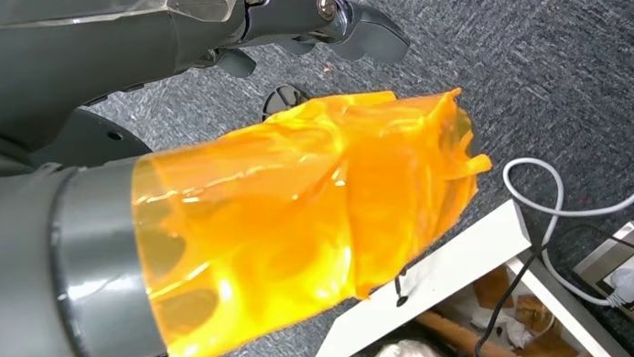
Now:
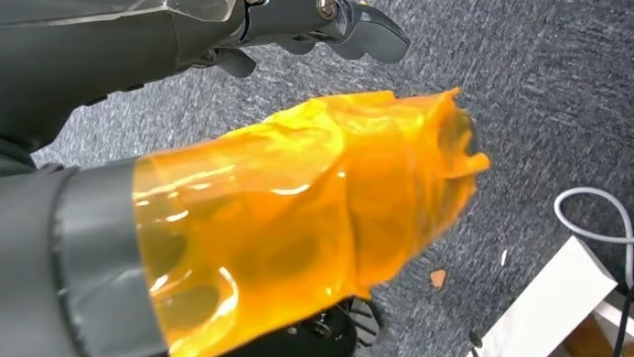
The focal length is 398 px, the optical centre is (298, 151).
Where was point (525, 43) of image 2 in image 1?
[527, 8]
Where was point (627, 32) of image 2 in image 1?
[624, 20]
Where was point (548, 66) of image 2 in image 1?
[541, 37]
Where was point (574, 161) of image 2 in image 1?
[535, 133]
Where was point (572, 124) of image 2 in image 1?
[544, 98]
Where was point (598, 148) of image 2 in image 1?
[559, 126]
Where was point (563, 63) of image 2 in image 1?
[555, 37]
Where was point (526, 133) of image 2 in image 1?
[500, 97]
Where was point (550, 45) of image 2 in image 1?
[549, 16]
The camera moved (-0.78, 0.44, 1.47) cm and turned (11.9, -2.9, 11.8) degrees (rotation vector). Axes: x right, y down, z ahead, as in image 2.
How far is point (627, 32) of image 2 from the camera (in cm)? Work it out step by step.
Same point in image 1: (624, 20)
Lens distortion: small
With the camera's turn undone = (624, 20) rotated by (-11.9, 2.9, -11.8) degrees = (612, 40)
Disparity in x = 612 - 627 = -15 px
Pixels from centre = 612 - 298 = 314 px
Depth = (focal length * move right - pixels from centre * move ahead) / disparity = (398 * (-0.78) - 314 * 1.47) / (-15) = (-310.44 - 461.58) / (-15) = -772.02 / (-15) = 51.5 cm
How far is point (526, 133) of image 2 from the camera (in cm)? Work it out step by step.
Same point in image 1: (500, 97)
Lens distortion: small
With the camera's turn undone = (500, 97) rotated by (-11.9, 2.9, -11.8) degrees = (515, 137)
Disparity in x = 515 - 526 = -11 px
Pixels from centre = 515 - 298 = 217 px
Depth = (focal length * move right - pixels from centre * move ahead) / disparity = (398 * (-0.78) - 217 * 1.47) / (-11) = (-310.44 - 318.99) / (-11) = -629.43 / (-11) = 57.2 cm
